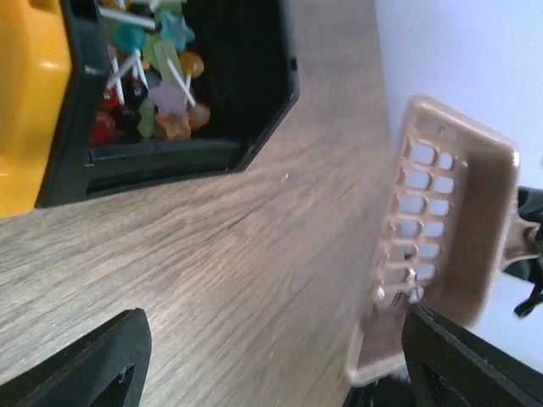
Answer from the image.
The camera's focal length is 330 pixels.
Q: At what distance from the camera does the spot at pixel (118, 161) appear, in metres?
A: 0.135m from the camera.
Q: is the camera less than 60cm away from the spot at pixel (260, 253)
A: Yes.
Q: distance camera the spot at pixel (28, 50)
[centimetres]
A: The depth is 8.0cm.
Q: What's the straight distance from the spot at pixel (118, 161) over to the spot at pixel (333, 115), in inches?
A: Estimated: 12.0in.
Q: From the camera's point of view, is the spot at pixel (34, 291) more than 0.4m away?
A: No.
